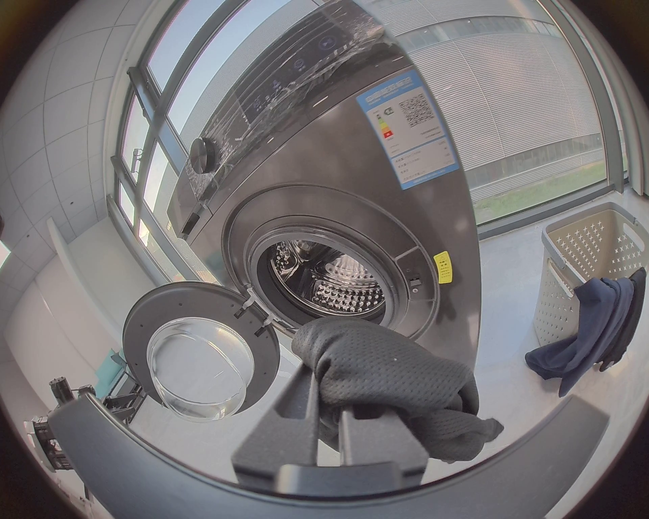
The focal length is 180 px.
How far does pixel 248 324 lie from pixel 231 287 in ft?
0.382

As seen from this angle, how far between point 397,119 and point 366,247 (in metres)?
0.165

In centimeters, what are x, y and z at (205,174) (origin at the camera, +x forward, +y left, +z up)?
(24.3, 20.2, 14.3)

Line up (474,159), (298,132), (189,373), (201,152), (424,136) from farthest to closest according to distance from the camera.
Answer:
(474,159) → (189,373) → (201,152) → (298,132) → (424,136)

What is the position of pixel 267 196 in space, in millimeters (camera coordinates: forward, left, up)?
(248, 85, 93)

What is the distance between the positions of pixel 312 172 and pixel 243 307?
1.213 feet

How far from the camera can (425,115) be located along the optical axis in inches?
4.93

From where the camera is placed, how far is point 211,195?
269 millimetres

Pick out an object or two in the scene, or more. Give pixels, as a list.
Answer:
- dark blue garment (594, 317)
- mesh cloth (379, 372)

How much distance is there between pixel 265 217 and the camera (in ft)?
0.917

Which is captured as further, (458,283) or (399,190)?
(458,283)

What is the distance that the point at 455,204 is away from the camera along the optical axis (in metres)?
0.165

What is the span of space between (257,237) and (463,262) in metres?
0.334

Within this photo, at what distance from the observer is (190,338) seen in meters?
0.324

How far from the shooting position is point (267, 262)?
422mm

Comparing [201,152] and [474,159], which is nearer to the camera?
[201,152]

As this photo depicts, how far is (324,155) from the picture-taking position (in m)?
0.183

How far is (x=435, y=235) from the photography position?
0.634 feet
